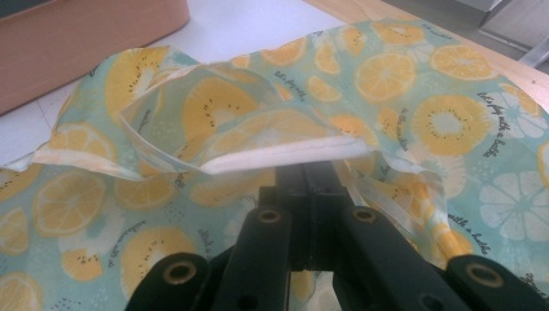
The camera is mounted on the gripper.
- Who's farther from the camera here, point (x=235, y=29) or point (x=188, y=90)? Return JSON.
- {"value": "point (x=235, y=29)"}
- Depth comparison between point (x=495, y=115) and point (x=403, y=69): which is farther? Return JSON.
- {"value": "point (x=403, y=69)"}
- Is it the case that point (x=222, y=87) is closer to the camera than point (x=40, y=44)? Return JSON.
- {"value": true}
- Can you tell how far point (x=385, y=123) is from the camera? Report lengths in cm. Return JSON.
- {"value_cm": 22}
